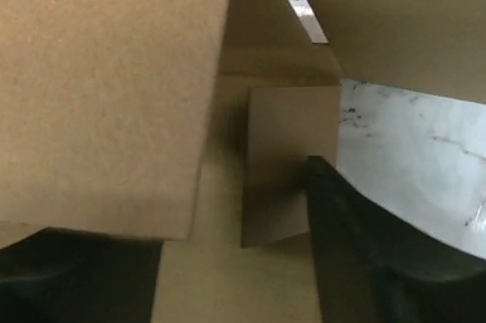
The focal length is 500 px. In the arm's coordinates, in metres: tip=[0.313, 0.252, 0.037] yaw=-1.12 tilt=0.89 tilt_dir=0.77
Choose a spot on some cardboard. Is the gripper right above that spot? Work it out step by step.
Cardboard: at (32, 83)
Going straight down, the gripper lands at: (259, 159)
Gap right in the picture: about -0.005 m
Gap up in the picture: about 0.026 m
Picture right, in the arm's axes = (cos(yaw), sin(yaw)) = (cos(-1.12), sin(-1.12)) = (0.436, -0.900)
Picture up, in the arm's axes = (-sin(yaw), cos(yaw)) = (0.900, 0.436)
Move = gap right * picture right + gap up * picture up = -0.005 * (0.436, -0.900) + 0.026 * (0.900, 0.436) = (0.021, 0.016) m
New position = tip + move = (0.313, 0.252) + (0.021, 0.016) = (0.334, 0.268) m
Length of the move = sqrt(0.021^2 + 0.016^2) = 0.026 m
Lined up (within 0.02 m)? 0.026 >= 0.02, so no
